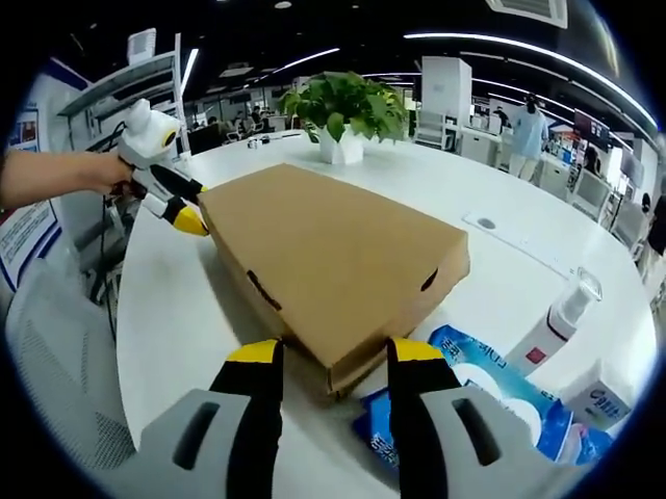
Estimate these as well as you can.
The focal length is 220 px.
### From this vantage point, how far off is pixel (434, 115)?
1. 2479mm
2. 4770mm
1

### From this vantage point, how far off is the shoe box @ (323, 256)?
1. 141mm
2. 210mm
1

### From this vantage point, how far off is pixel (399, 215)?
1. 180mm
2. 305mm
1

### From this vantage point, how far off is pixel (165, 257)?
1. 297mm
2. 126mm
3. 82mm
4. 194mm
1

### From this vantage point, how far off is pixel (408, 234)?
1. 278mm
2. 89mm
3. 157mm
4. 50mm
3

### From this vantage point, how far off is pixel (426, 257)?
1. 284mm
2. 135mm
2

